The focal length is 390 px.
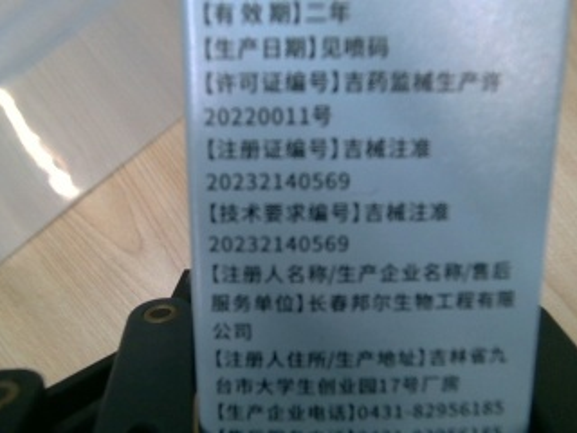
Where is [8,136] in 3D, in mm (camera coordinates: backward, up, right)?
(-172, 36, -126)

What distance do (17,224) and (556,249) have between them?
24.0 centimetres

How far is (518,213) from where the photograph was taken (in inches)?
2.16

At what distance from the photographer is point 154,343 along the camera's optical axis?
7.2 cm

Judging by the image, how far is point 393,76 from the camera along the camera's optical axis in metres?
0.051

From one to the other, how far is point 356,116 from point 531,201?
27 mm

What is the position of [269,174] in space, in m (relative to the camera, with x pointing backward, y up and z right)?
(-0.053, 0.006, -0.003)

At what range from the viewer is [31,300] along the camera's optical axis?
0.168 metres

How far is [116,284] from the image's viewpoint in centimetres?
17.0

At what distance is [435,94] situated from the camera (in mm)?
52

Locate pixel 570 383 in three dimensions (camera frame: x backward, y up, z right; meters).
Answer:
(-0.064, -0.027, 0.046)

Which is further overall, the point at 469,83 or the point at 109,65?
the point at 109,65

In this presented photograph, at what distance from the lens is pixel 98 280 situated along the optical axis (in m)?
0.169

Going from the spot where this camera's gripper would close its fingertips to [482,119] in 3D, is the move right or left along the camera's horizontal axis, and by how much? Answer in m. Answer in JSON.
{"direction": "right", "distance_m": 0.019}

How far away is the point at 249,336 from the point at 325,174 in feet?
0.084

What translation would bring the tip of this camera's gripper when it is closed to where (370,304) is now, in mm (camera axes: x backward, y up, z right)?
(56, -6, 5)

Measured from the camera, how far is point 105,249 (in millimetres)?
170

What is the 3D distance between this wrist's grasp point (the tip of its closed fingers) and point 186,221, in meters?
0.079

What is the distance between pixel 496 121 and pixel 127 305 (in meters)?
0.161

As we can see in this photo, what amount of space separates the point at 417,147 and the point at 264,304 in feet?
0.099

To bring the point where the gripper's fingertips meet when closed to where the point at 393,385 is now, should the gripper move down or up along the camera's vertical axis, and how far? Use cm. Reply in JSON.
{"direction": "down", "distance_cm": 1.8}

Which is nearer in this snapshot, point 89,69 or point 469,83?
point 469,83

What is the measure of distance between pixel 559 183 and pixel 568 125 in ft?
0.090

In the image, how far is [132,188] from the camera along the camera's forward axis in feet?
0.567

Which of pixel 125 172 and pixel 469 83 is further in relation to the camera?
pixel 125 172
